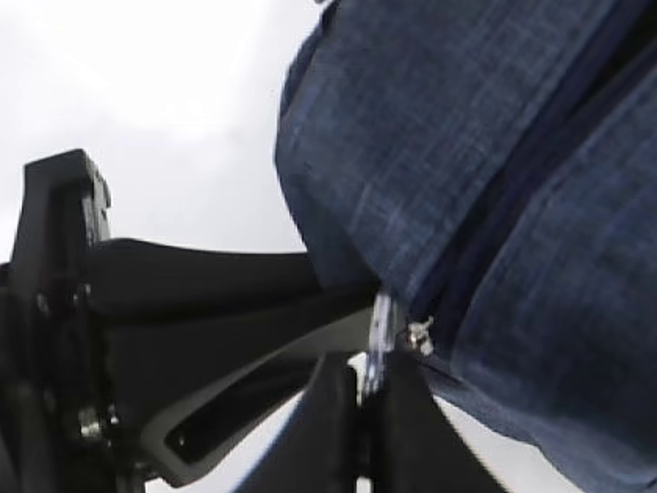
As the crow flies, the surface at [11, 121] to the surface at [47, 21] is 8.4 centimetres.
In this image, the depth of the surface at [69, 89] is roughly 53.1 centimetres.
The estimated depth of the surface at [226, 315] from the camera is 17.7 centimetres.
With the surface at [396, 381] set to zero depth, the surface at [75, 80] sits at 42.7 centimetres.
